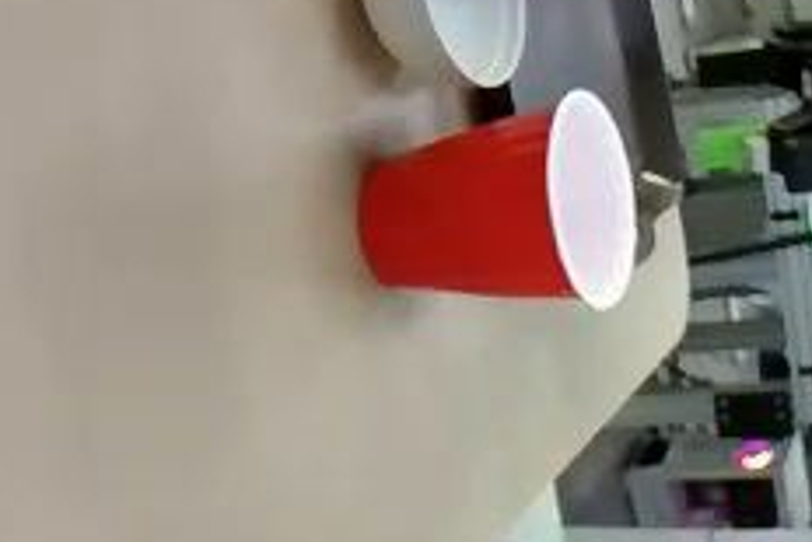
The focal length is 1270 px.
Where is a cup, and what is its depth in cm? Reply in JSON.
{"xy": [512, 208], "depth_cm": 53.4}
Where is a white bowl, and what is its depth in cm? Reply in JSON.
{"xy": [435, 40], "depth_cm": 56.5}
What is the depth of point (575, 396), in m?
0.796
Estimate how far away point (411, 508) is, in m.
0.618
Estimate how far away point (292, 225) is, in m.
0.544
